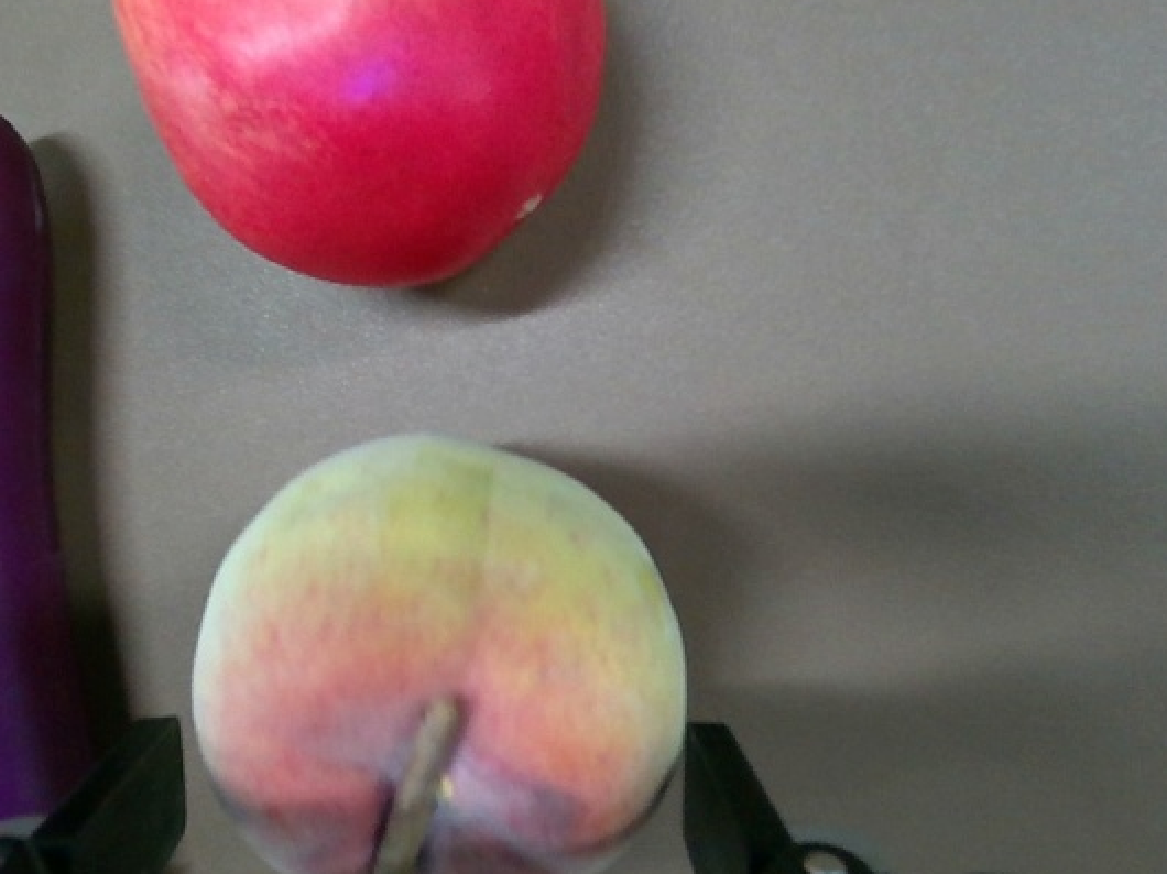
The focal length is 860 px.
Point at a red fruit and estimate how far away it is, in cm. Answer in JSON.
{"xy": [368, 75], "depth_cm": 11.6}
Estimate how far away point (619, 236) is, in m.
0.176
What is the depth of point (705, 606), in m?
0.176
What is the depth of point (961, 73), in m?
0.160
